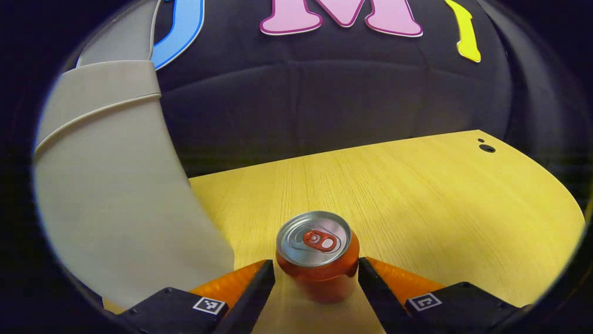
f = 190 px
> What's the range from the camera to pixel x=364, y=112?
approx. 40.2 centimetres
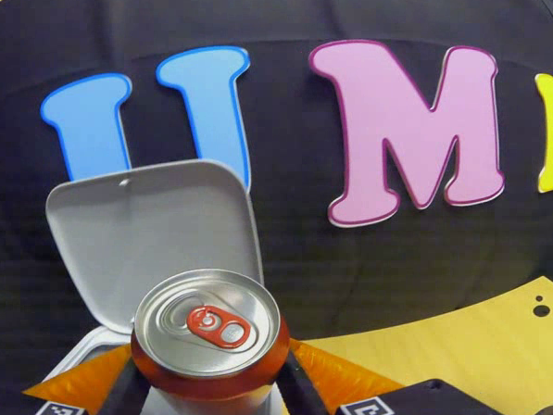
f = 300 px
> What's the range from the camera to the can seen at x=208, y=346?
approx. 9.8 centimetres
